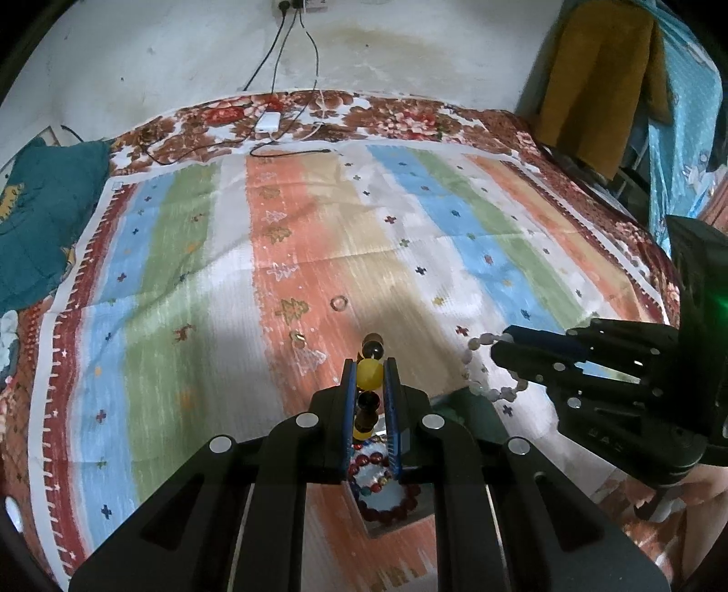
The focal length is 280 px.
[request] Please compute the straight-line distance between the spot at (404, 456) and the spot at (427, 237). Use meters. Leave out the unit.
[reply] 0.417
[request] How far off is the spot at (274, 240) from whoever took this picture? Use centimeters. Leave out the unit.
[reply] 38.5
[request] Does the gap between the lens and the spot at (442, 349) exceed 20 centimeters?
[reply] Yep
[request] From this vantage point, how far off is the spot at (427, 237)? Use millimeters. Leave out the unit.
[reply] 447
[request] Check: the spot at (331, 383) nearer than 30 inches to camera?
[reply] Yep
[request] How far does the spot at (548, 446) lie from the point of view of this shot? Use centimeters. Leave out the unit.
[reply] 23.6
